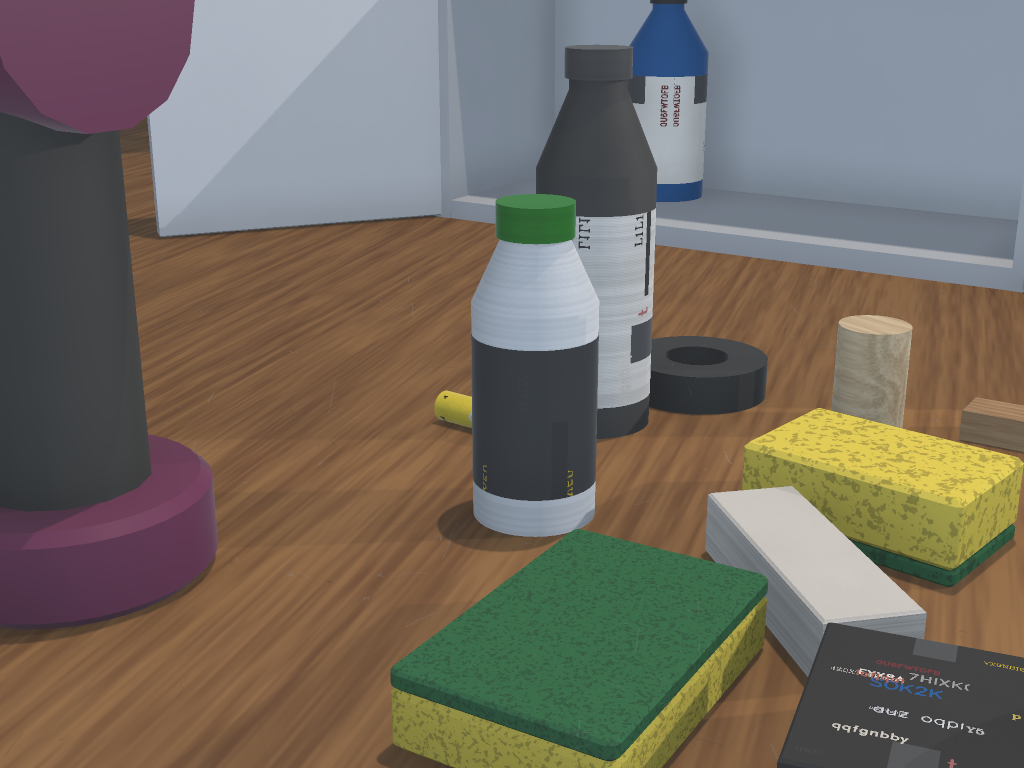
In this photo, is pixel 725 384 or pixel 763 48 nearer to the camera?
pixel 725 384

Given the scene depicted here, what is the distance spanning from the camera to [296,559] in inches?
19.03

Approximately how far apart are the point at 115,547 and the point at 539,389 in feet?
0.522

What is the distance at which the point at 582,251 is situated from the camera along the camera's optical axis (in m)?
0.574

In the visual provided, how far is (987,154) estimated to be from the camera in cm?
100.5

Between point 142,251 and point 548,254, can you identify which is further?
point 142,251

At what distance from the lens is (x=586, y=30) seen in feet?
3.814

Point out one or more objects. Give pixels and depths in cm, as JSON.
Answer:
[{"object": "bottle", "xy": [672, 98], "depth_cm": 105.1}, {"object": "block", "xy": [805, 569], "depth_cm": 42.2}]

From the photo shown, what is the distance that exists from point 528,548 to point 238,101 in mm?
621

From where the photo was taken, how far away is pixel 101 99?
0.401 meters

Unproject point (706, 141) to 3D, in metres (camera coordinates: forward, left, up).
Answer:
(1.129, -0.168, 0.210)

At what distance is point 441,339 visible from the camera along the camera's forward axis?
0.754m

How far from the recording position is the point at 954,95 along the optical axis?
1007 millimetres

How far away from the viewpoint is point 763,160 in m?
1.105

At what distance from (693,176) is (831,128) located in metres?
0.118

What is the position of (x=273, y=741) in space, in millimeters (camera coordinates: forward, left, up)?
(373, 68, -102)

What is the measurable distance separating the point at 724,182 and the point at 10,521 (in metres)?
0.811

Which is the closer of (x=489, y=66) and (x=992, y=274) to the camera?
(x=992, y=274)
